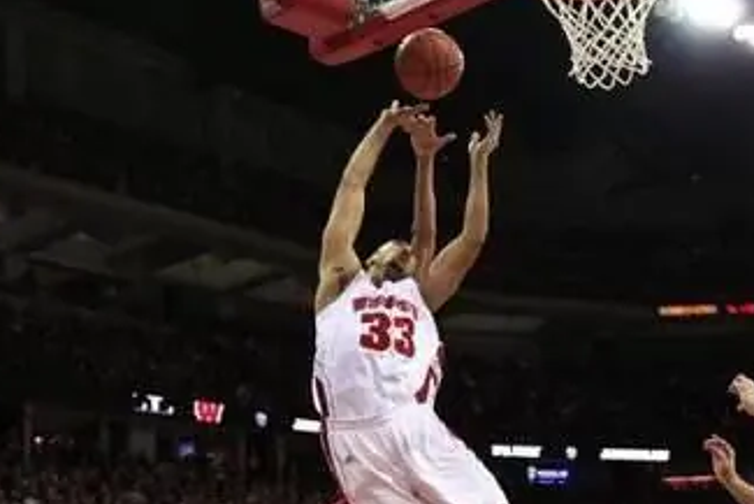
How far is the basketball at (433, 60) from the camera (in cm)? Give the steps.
Endpoints: (429, 27), (429, 102)
Physical span ≈ 29.9 cm
Apparent span = 102 − 27 = 75 px
Focal length ≈ 1370 px
Depth = focal length × physical span ÷ apparent span = 1370 × 29.9 ÷ 75 = 546.2 cm
